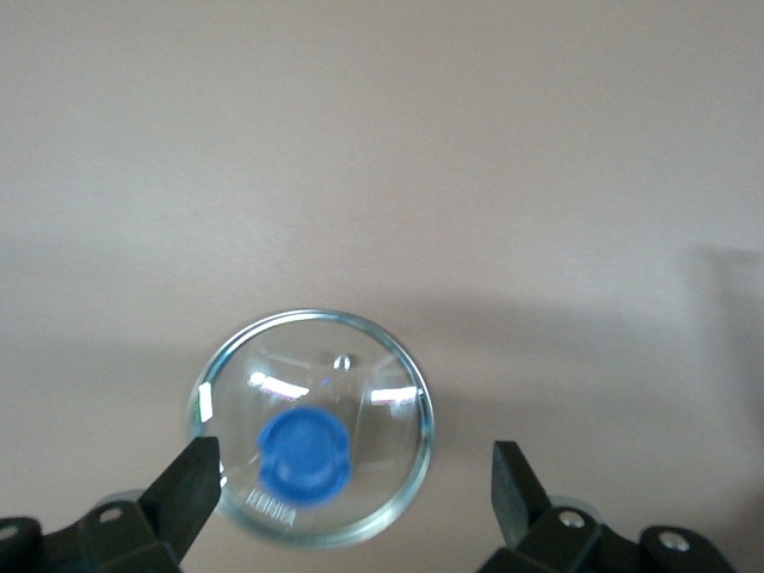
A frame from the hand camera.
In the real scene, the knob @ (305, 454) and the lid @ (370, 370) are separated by 7.9 centimetres, point to point.
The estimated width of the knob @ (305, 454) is 5.5 centimetres.
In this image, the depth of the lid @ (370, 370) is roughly 33.4 centimetres.
